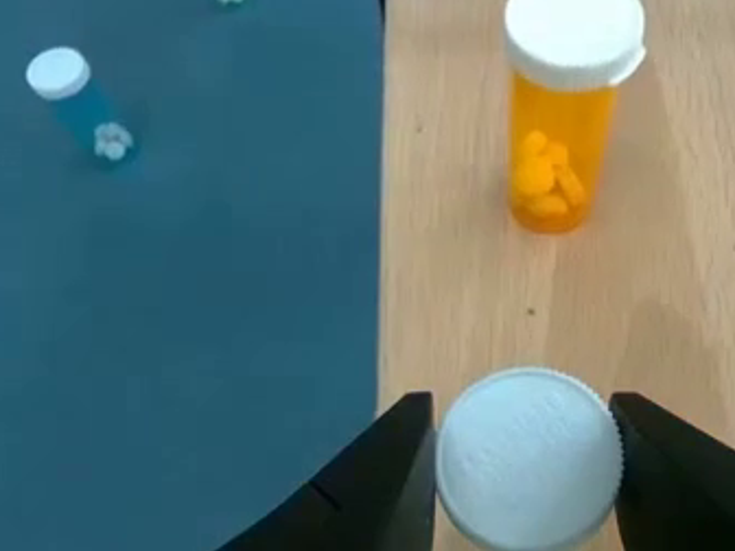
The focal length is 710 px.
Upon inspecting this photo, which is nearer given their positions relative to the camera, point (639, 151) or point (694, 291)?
point (694, 291)

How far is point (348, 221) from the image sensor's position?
0.367m

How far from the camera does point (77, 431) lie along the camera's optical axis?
337mm

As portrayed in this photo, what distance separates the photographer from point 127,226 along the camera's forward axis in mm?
387

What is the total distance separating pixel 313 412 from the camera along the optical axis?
32.3 centimetres

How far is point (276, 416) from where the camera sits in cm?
32.4

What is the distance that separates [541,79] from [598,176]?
0.144 ft

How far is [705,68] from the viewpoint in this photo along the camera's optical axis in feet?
0.644

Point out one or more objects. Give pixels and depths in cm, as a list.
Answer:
- pale yellow bottle (526, 482): 9.0 cm
- orange bottle (563, 101): 13.6 cm

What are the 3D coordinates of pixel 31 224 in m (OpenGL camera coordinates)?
(-0.171, 0.026, -0.397)

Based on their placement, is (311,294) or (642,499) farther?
(311,294)

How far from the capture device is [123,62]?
443mm

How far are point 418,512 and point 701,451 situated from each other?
0.034 meters

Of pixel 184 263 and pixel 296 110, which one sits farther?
pixel 296 110

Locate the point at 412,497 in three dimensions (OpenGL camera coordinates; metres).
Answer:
(0.005, -0.024, -0.077)

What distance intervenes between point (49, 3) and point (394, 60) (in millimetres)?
346

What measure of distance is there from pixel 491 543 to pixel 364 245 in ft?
0.908

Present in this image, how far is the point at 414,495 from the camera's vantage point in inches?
3.09
